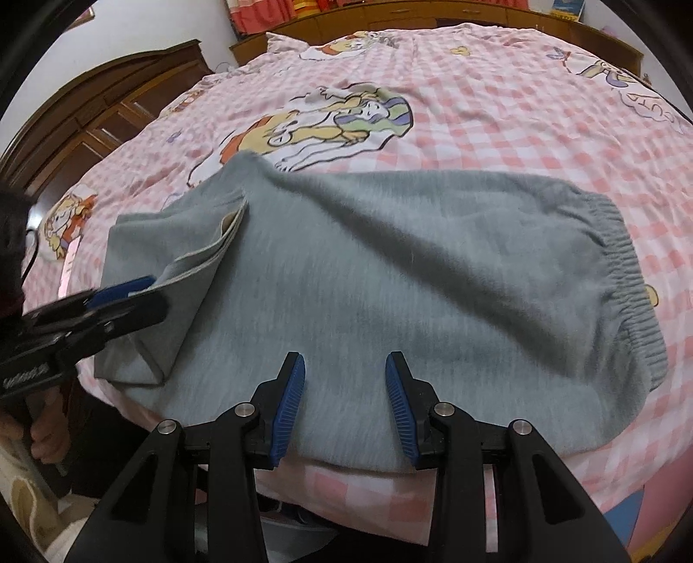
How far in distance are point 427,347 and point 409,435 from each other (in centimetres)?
5.1

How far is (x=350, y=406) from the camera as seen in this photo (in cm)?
11.9

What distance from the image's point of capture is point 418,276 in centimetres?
12.9

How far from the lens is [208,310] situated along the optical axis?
0.531 ft

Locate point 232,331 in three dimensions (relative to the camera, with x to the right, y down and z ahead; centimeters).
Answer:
(-7.1, 2.5, 15.3)

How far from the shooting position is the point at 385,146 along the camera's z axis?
0.691ft

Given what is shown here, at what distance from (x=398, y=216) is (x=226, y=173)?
0.166 m

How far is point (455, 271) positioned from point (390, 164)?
12.5cm

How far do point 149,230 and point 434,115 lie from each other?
1.017 ft

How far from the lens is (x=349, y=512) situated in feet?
0.318

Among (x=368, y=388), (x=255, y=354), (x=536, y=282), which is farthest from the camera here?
(x=255, y=354)

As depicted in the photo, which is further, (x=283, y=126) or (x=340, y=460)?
(x=283, y=126)

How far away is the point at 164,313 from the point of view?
0.124 m

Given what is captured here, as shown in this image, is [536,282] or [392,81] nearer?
[536,282]

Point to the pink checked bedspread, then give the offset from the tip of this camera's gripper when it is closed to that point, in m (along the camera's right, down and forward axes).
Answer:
[498, 108], offset (0.171, -0.243, 0.084)

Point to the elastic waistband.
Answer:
(624, 277)

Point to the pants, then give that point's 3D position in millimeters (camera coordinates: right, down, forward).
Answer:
(390,277), at (22, -7, 135)

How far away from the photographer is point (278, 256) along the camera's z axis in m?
0.164

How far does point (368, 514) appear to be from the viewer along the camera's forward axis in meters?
0.093

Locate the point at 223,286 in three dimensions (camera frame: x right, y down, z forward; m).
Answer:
(-0.083, -0.003, 0.166)
